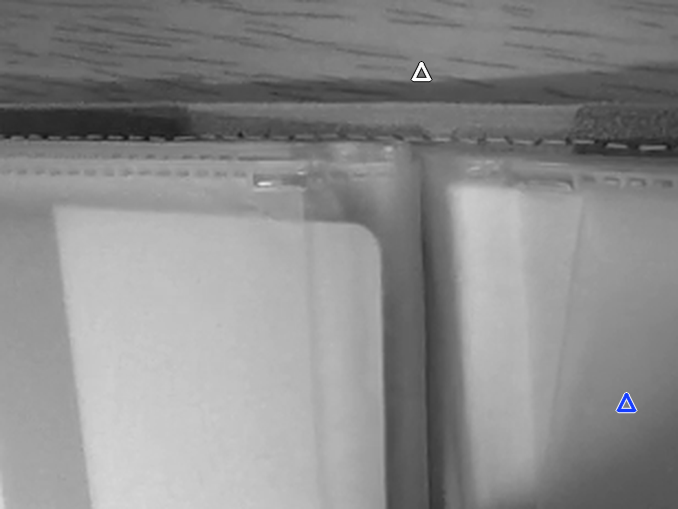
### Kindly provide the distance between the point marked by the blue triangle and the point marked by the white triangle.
Looks like 3.7 centimetres.

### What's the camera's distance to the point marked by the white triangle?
8.6 centimetres from the camera.

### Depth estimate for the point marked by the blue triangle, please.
The point marked by the blue triangle sits about 7.4 centimetres away.

